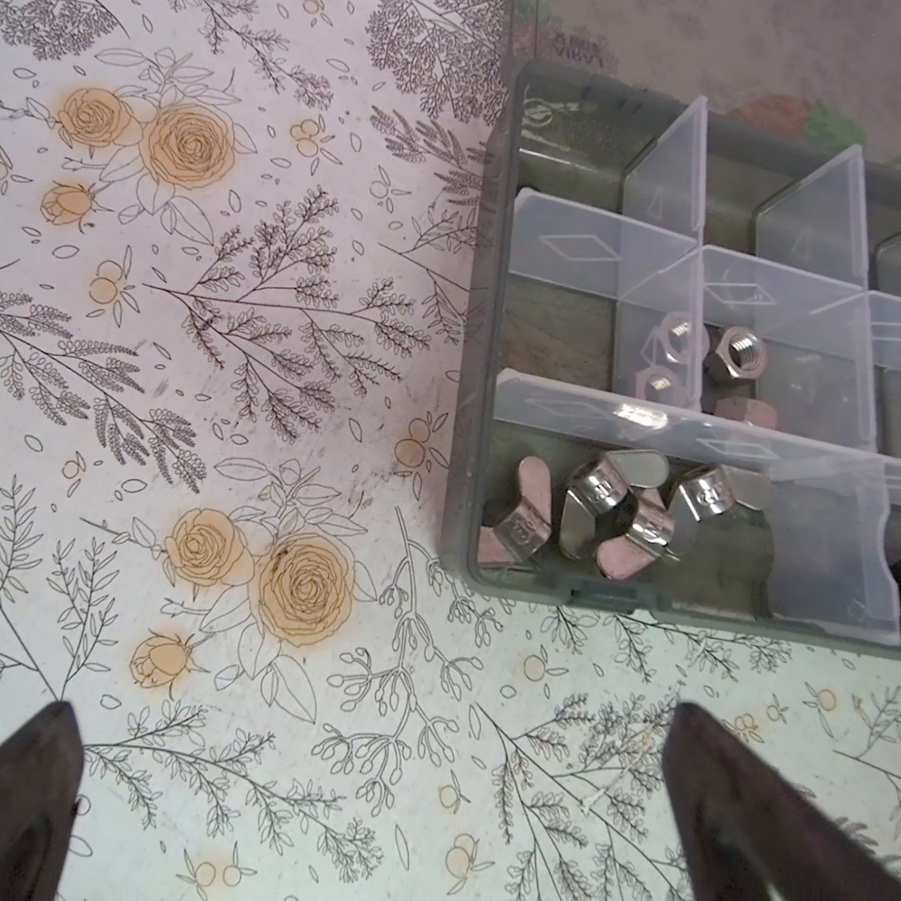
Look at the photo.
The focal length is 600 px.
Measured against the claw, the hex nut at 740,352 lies right.
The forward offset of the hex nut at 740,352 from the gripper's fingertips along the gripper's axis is 0.186 m.
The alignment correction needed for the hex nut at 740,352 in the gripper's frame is 0.163 m to the right and 0.021 m down.
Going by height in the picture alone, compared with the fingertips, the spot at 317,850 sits lower.
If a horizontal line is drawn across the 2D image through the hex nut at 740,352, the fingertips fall below it.
